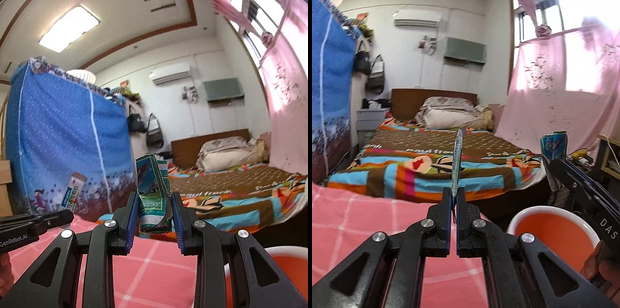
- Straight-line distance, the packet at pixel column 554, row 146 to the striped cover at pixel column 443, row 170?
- approx. 57.3 cm
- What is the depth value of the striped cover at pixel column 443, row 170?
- approx. 68.0 cm
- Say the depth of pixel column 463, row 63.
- approx. 237.6 cm
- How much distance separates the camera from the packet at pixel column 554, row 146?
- approx. 14.7 cm
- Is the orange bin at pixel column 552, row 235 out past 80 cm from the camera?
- no
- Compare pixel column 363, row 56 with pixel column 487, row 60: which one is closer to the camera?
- pixel column 363, row 56
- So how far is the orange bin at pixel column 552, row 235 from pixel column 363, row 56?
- approx. 220.6 cm
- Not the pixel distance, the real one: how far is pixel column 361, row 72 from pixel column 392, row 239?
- approx. 207.3 cm
